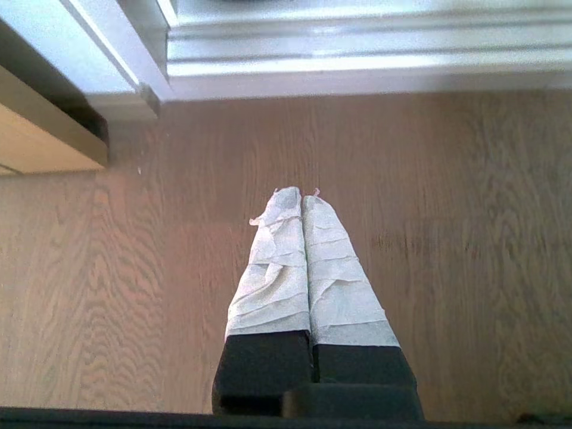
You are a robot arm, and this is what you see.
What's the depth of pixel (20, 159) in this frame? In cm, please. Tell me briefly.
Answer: 56.8 cm from the camera.
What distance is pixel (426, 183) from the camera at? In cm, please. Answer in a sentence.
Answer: I'd estimate 66.8 cm.
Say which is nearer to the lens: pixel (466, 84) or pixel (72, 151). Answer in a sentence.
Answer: The closer one is pixel (72, 151).
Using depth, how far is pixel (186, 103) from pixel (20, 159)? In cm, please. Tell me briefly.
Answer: About 28.5 cm, straight-line.
